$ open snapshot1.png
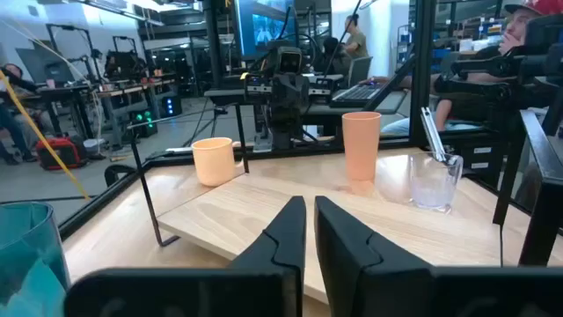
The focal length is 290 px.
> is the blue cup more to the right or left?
left
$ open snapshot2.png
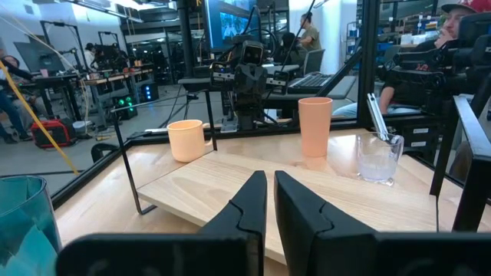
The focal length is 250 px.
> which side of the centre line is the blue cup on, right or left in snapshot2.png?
left
